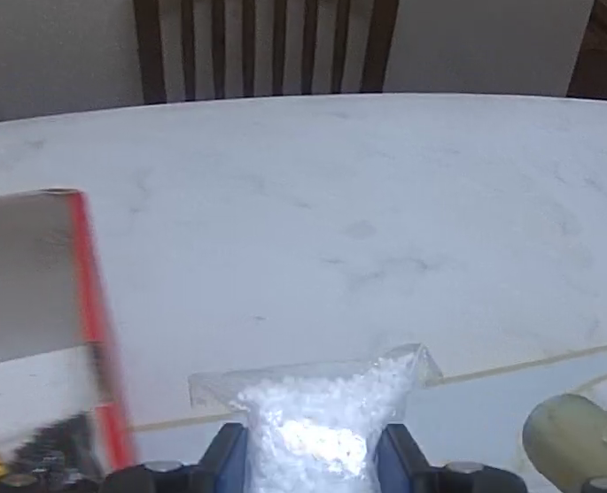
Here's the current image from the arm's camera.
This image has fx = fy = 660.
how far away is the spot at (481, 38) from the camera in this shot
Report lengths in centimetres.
About 130.6 cm.
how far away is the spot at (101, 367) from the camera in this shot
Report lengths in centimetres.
About 23.1 cm.
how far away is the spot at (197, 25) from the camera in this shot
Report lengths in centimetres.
About 106.7 cm.
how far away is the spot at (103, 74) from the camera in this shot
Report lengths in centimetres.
About 116.3 cm.
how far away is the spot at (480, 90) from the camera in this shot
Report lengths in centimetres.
About 139.8 cm.
